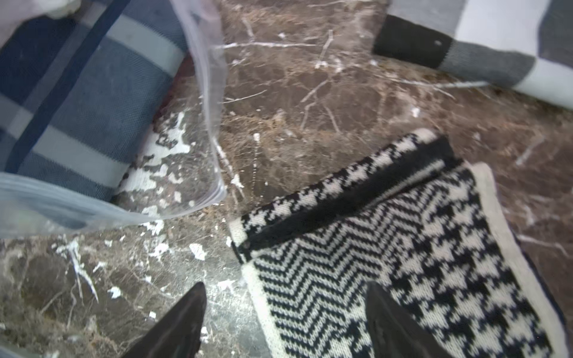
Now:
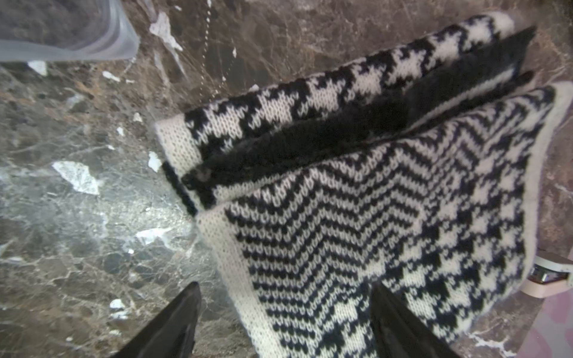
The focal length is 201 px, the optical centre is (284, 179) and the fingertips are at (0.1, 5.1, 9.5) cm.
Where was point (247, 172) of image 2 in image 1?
[266, 243]
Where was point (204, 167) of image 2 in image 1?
[247, 241]
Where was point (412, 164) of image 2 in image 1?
[356, 231]
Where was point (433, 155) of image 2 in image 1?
[369, 225]
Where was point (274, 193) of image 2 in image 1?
[276, 252]
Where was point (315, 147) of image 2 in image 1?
[301, 227]
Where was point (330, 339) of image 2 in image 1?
out of view
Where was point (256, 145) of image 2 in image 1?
[271, 228]
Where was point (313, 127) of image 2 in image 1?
[300, 216]
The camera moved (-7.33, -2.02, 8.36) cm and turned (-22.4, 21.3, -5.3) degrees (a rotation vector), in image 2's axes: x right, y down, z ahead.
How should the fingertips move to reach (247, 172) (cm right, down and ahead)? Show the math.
In image 1: (266, 243)
Lens distortion: small
Corrected for the turn = (266, 243) rotated by (22.4, -21.3, 5.3) degrees = (183, 158)
Disparity in x = 183 - 247 = -64 px
Pixels from centre = 183 - 284 = -101 px
Depth = (focal length · move right - pixels from centre · move ahead) / disparity = (201 · (-7.33) - (-101) · 8.36) / (-64) = (-1473.33 - (-844.36)) / (-64) = -628.97 / (-64) = 9.8 cm
Right of the camera = (x - centre x) · depth / focal length = (247 - 284) · 9.8 / 201 = -1.8 cm
Down from the camera = (y - centre y) · depth / focal length = (172 - 179) · 9.8 / 201 = -0.3 cm
Offset = (right, down, depth) - fingertips = (-1.8, -0.3, 9.8) - (0.1, 5.1, 9.5) = (-1.9, -5.4, 0.3) cm
If I closed now, would that point be between the fingertips? no
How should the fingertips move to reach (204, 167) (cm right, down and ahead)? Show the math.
In image 1: (247, 241)
Lens distortion: small
Corrected for the turn = (247, 241) rotated by (22.4, -21.3, 5.3) degrees = (160, 155)
Disparity in x = 160 - 204 = -44 px
Pixels from centre = 160 - 284 = -124 px
Depth = (focal length · move right - pixels from centre · move ahead) / disparity = (201 · (-7.33) - (-124) · 8.36) / (-44) = (-1473.33 - (-1036.64)) / (-44) = -436.69 / (-44) = 9.9 cm
Right of the camera = (x - centre x) · depth / focal length = (204 - 284) · 9.9 / 201 = -3.9 cm
Down from the camera = (y - centre y) · depth / focal length = (167 - 179) · 9.9 / 201 = -0.6 cm
Offset = (right, down, depth) - fingertips = (-3.9, -0.6, 9.9) - (0.1, 5.1, 9.5) = (-4.0, -5.7, 0.4) cm
If I closed now, would that point be between the fingertips? no
